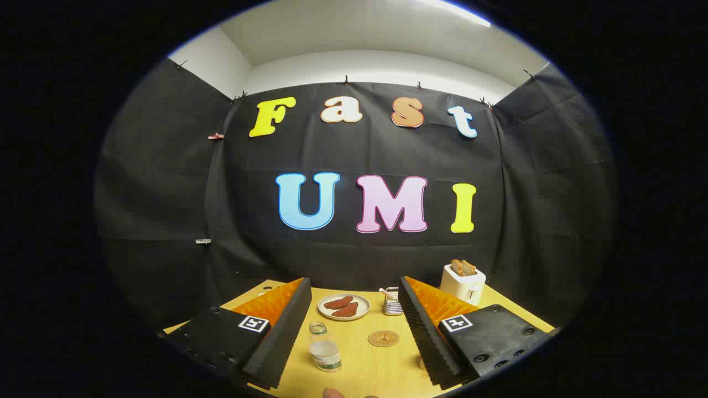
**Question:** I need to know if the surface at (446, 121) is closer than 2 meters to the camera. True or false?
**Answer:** true

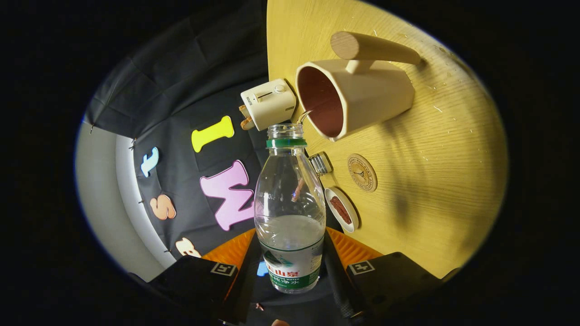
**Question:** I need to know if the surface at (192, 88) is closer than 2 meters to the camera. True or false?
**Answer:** true

